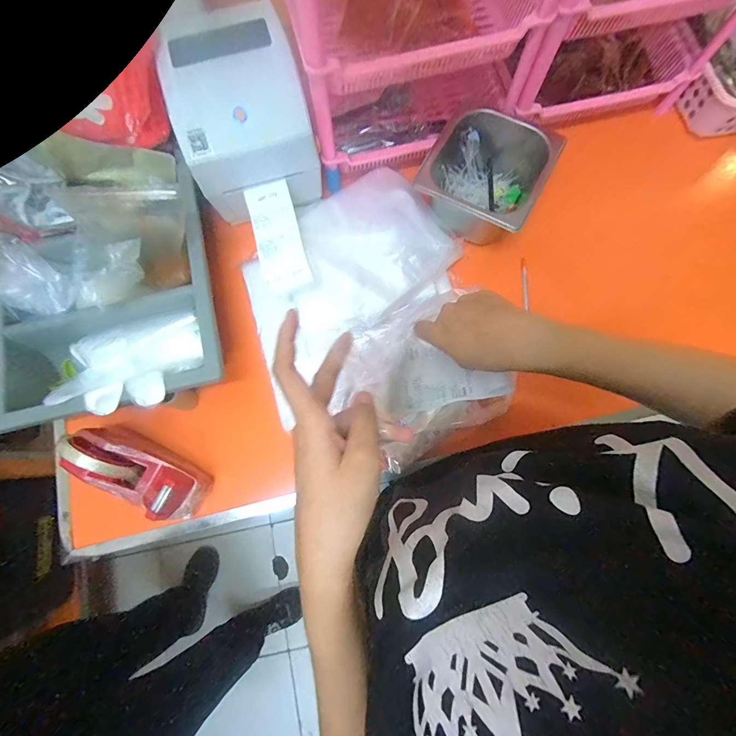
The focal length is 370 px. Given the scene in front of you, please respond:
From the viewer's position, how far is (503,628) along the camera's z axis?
0.175 meters

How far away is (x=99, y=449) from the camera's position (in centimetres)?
44.3

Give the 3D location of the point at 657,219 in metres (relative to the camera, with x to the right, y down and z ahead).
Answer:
(0.599, -0.308, 0.774)

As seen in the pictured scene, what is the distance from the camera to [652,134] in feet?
2.112

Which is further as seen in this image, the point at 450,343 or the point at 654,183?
the point at 654,183

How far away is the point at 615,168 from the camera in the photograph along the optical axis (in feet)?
2.352

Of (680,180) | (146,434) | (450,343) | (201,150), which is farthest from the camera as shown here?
(680,180)

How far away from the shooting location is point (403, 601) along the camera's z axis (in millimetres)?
199

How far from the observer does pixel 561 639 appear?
0.163m

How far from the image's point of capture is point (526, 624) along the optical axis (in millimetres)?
173

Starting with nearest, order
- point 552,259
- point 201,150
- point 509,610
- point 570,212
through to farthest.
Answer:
point 509,610, point 201,150, point 570,212, point 552,259

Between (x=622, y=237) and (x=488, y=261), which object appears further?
(x=622, y=237)

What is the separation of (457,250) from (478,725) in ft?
1.748

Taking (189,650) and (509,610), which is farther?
(189,650)

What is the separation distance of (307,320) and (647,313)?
2.833 feet

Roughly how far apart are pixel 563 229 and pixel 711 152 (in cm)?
25.8

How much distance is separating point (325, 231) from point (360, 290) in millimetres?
99

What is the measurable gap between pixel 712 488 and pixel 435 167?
495 millimetres

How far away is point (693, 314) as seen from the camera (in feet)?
2.853

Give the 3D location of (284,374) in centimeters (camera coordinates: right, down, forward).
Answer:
(-5.2, 0.4, 22.9)

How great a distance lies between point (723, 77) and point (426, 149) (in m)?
0.455

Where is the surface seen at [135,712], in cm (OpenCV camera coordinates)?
(-49.8, 73.6, 77.8)

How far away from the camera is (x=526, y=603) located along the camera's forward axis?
0.592ft
